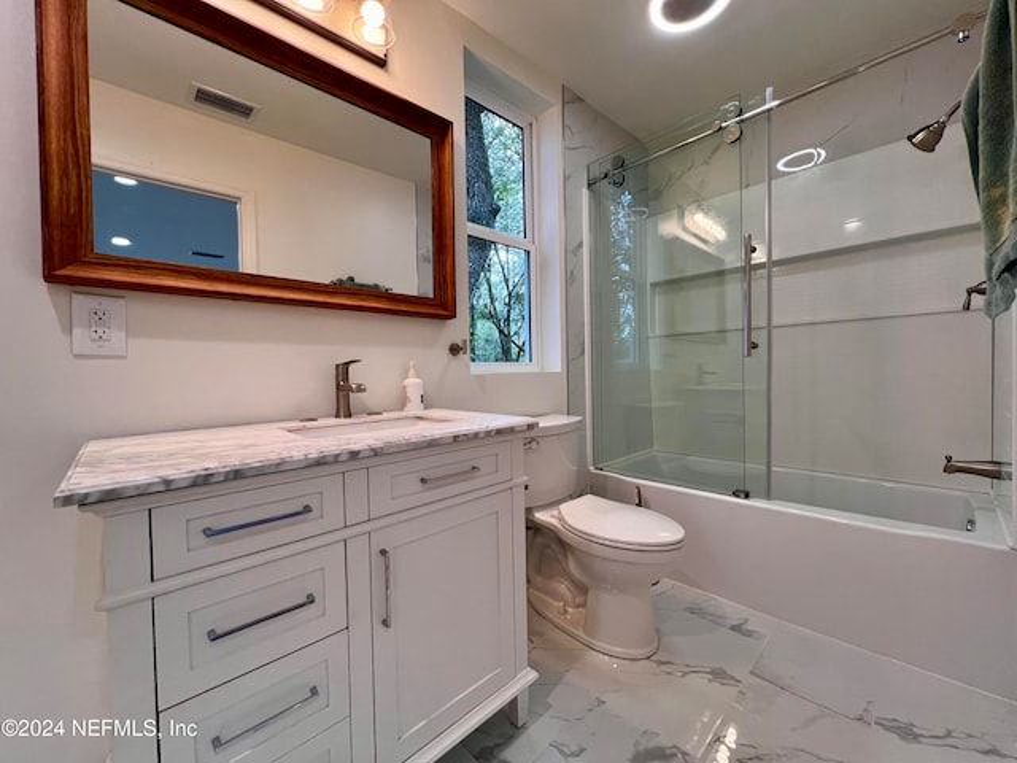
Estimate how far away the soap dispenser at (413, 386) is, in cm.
142.0
